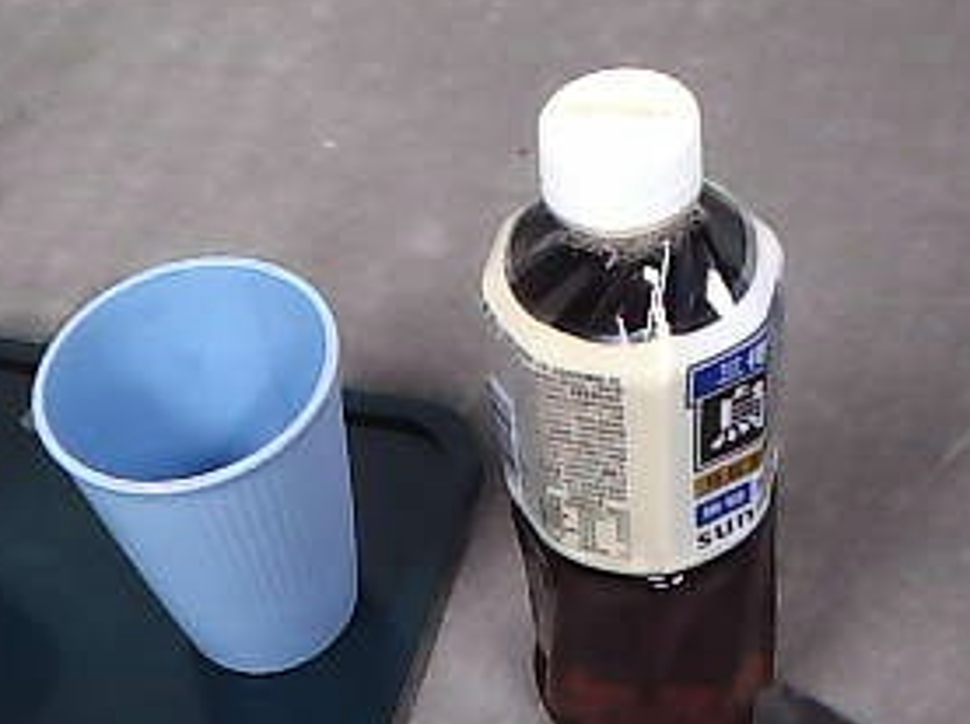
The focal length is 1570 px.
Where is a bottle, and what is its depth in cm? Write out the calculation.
Position in the image: (635, 281)
Edge pixels: (499, 423), (768, 423)
Apparent span = 768 - 499 = 269 px
Physical span ~ 5.7 cm
Depth = focal length * physical span / apparent span = 1570 * 5.7 / 269 = 33.3 cm
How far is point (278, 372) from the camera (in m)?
0.454
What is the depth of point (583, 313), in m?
0.312
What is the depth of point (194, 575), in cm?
42.6
